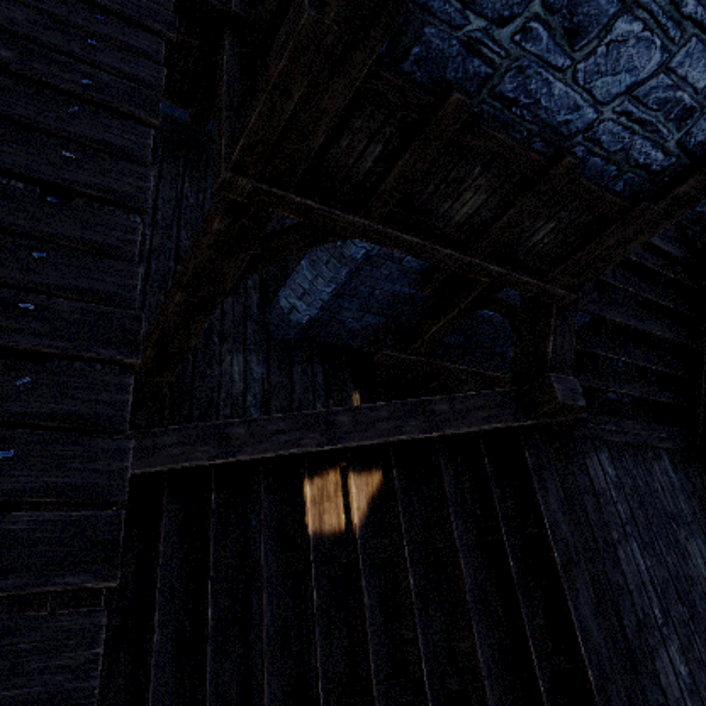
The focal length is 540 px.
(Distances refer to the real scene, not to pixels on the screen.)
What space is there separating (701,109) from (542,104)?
3.88ft

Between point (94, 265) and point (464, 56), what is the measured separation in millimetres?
2244

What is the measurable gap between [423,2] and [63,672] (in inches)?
124

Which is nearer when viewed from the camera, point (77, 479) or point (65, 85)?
point (77, 479)

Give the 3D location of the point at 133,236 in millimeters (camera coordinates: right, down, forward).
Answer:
(-959, -524, 2522)

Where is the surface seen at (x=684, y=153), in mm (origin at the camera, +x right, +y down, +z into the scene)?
(2484, -1488, 3737)

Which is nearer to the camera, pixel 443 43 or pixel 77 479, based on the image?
pixel 77 479

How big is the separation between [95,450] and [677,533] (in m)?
5.90

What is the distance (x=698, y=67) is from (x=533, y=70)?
110 cm

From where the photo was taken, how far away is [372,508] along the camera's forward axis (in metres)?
4.78

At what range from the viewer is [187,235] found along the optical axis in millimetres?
8118

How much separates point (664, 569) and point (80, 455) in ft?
17.9

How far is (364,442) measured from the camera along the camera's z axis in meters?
4.81

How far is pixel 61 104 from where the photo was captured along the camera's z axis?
8.82 feet

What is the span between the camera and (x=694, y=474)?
6.39m

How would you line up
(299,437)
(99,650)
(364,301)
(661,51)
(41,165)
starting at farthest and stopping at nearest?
(364,301) > (299,437) > (661,51) > (41,165) > (99,650)

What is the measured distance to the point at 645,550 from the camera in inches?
204

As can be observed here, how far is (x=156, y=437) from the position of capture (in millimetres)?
4862

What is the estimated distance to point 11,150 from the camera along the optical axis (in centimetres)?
243

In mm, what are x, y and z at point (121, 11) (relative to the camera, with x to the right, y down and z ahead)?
(-1325, -1997, 3242)

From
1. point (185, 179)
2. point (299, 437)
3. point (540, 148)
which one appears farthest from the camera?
point (185, 179)

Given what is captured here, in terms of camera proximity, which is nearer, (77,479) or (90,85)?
(77,479)

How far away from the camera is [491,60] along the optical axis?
3.01m
